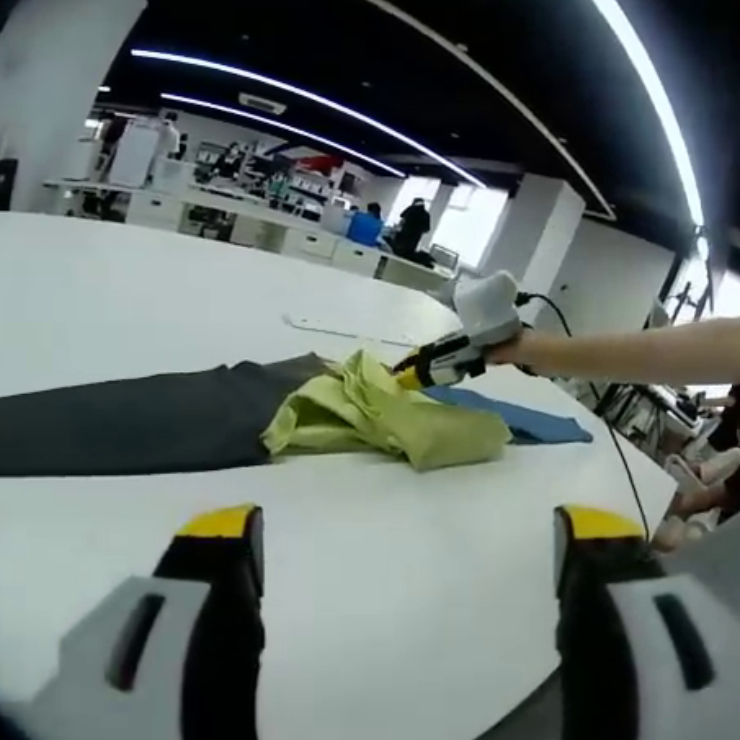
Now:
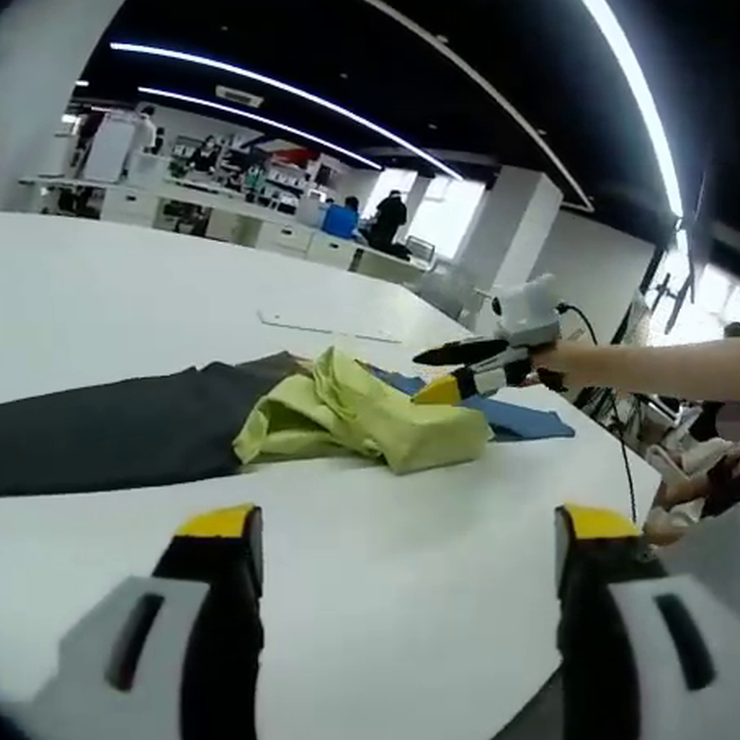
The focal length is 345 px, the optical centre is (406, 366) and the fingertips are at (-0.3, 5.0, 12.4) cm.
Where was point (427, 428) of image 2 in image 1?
[447, 428]
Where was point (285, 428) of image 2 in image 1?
[312, 423]
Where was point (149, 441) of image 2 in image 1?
[180, 431]
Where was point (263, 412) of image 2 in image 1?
[292, 407]
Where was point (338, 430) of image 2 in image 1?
[364, 427]
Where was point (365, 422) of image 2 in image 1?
[389, 421]
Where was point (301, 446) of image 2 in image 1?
[328, 441]
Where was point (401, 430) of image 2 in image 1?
[422, 429]
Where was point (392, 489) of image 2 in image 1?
[412, 486]
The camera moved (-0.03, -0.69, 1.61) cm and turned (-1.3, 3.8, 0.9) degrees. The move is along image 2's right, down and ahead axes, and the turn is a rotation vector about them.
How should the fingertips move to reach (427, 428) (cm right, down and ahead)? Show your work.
In image 1: (447, 428)
Lens distortion: small
Without the rotation = (447, 428) rotated by (1.3, -3.8, -0.9) degrees = (425, 419)
Disparity in y = 419 - 428 = -9 px, too small to triangulate
Depth by eye ≈ 34.7 cm
Right of the camera = (x - centre x) · depth / focal length = (427 - 406) · 34.7 / 345 = 2.1 cm
Down from the camera = (y - centre y) · depth / focal length = (428 - 366) · 34.7 / 345 = 6.2 cm
Offset = (right, down, depth) - fingertips = (2.1, 6.2, 34.7) - (-0.3, 5.0, 12.4) = (2.4, 1.2, 22.3) cm
If I closed now, would that point be between the fingertips? no
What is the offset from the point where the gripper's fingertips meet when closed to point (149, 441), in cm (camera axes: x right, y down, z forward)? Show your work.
In image 1: (180, 431)
Lens distortion: too large to triangulate
Depth by eye ≈ 21.1 cm
Right of the camera ≈ -20.2 cm
Down from the camera ≈ 5.9 cm
Offset = (right, down, depth) - fingertips = (-20.2, 5.9, 21.1) - (-0.3, 5.0, 12.4) = (-19.9, 0.9, 8.7) cm
If I closed now, would that point be between the fingertips? no
